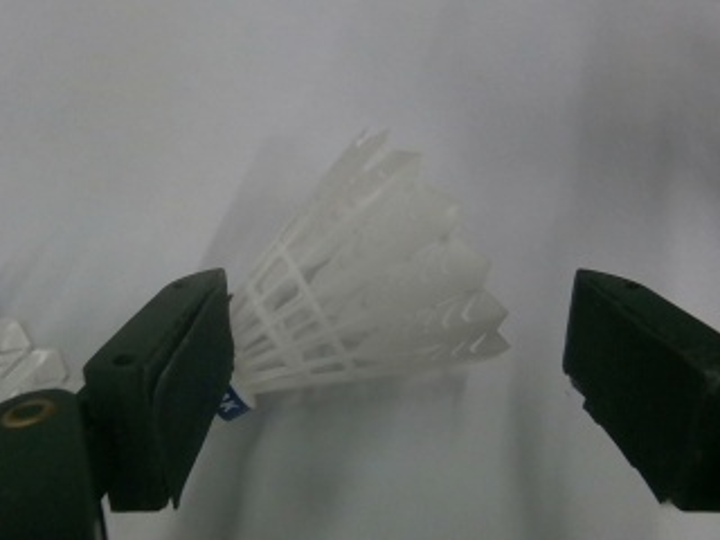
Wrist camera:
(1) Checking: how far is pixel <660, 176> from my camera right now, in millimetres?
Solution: I'd estimate 196 mm.
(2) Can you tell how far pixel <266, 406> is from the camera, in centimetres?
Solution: It's 13.0 cm away.
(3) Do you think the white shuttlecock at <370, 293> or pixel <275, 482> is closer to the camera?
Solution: The nearer one is the white shuttlecock at <370, 293>.
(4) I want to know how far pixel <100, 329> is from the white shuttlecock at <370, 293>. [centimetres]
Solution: It comes to 7.8 cm.
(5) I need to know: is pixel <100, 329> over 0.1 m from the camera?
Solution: yes
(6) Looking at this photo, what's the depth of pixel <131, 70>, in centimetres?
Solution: That's 16.5 cm.
